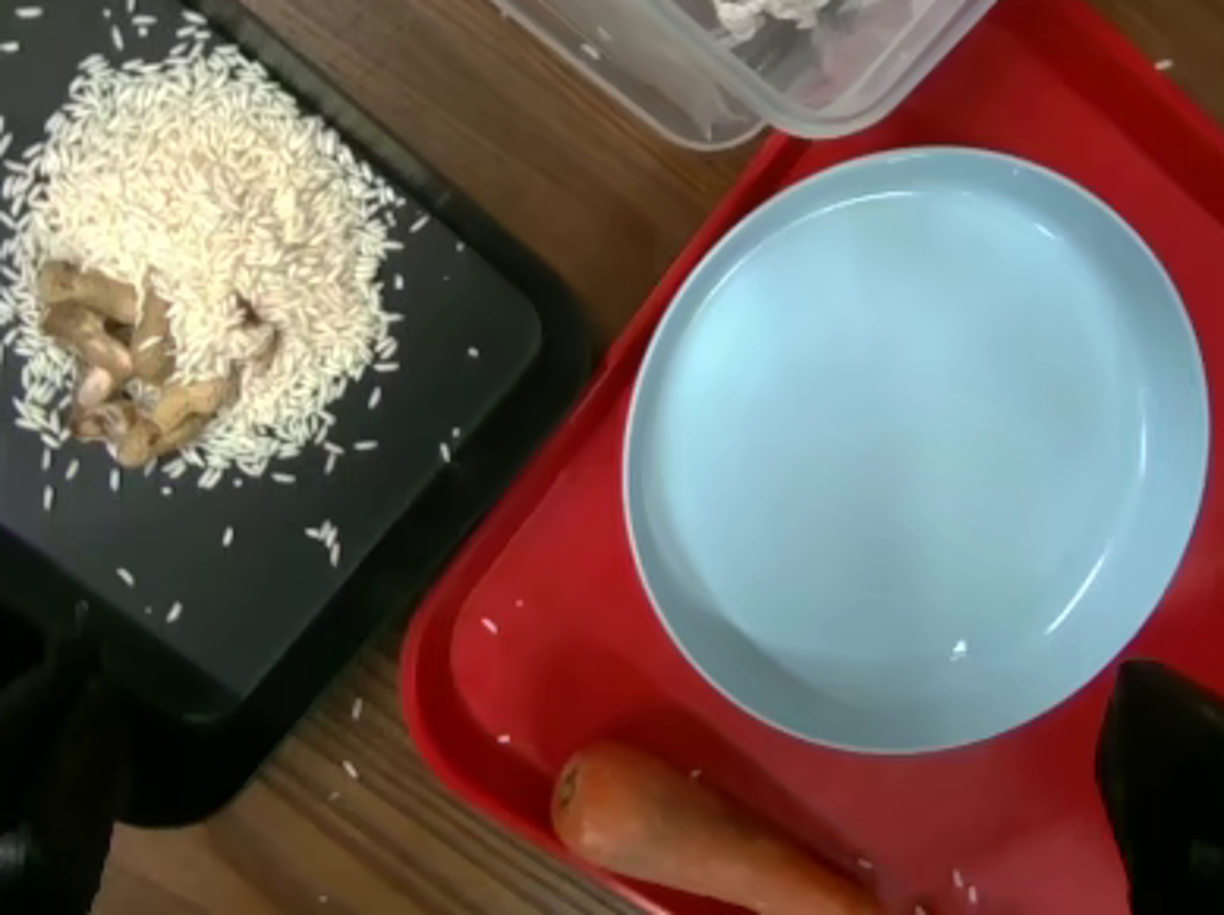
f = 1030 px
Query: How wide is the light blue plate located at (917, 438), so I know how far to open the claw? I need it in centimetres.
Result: 18.2 centimetres wide.
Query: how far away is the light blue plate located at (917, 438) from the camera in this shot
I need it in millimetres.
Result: That's 325 millimetres.
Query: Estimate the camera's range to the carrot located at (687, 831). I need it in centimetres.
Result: I'd say 30.0 centimetres.
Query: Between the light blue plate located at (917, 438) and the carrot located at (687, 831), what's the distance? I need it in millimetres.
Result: Around 138 millimetres, point to point.
